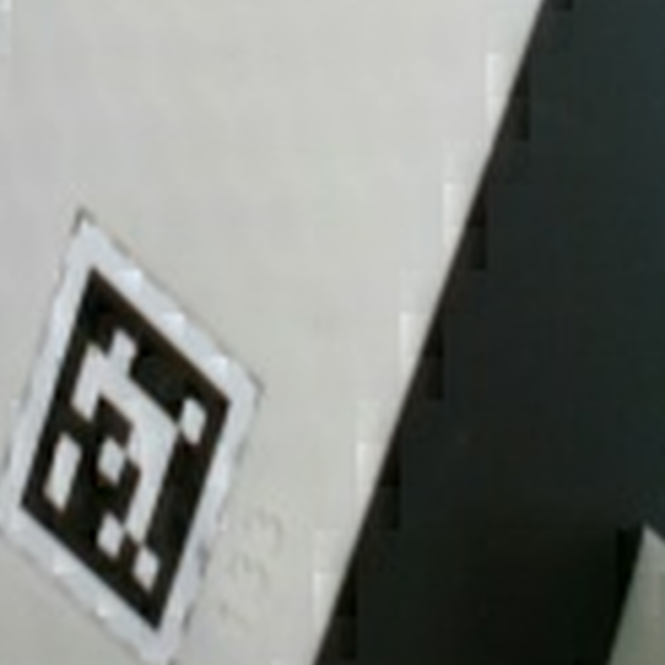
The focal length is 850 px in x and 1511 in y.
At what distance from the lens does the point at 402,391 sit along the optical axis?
4.29 inches

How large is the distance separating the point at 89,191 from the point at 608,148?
83mm

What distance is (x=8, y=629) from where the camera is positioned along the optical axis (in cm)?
10.4

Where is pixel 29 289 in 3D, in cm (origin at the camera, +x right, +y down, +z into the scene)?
(-3.7, -0.3, 10.2)

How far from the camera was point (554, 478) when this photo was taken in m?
0.146

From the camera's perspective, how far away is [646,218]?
0.144 metres

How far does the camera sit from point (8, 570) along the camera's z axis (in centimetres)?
10.4

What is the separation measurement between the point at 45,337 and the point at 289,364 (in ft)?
0.100

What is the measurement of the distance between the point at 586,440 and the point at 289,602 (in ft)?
0.198

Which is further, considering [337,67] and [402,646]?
[402,646]

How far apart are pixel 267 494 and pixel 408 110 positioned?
0.105ft

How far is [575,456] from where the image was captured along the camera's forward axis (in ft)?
0.479

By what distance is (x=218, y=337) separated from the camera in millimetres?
106

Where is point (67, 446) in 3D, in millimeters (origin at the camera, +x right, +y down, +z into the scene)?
(-33, 8, 104)

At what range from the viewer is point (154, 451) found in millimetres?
106

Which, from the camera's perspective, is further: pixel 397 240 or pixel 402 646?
pixel 402 646

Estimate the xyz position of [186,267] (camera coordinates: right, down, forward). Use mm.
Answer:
(-18, -5, 104)

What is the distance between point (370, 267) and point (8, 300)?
1.76 inches

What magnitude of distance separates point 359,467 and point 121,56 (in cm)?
4.1

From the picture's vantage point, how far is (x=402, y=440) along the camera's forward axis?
0.142 metres

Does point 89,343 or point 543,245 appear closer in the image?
point 89,343
